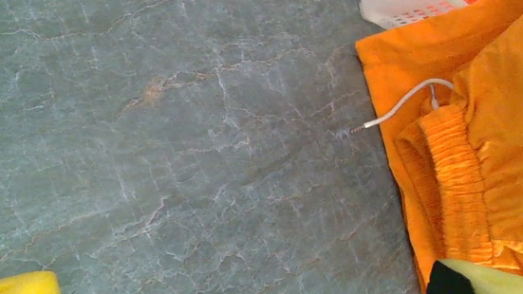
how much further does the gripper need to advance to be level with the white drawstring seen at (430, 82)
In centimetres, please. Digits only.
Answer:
31.4
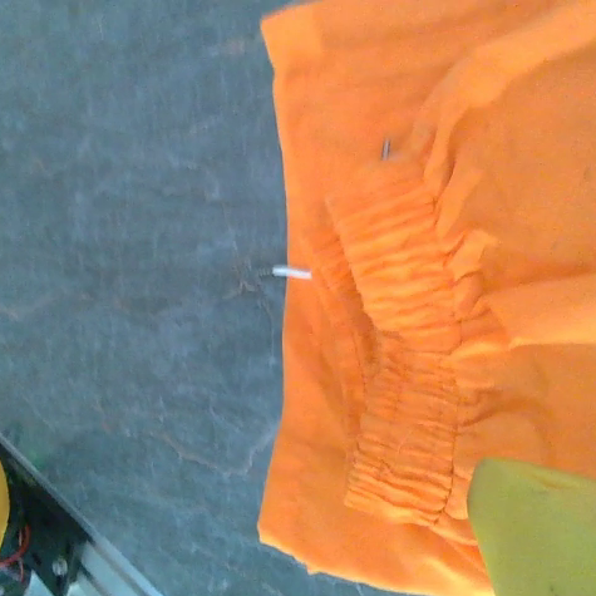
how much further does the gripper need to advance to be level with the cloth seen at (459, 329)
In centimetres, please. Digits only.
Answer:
10.7
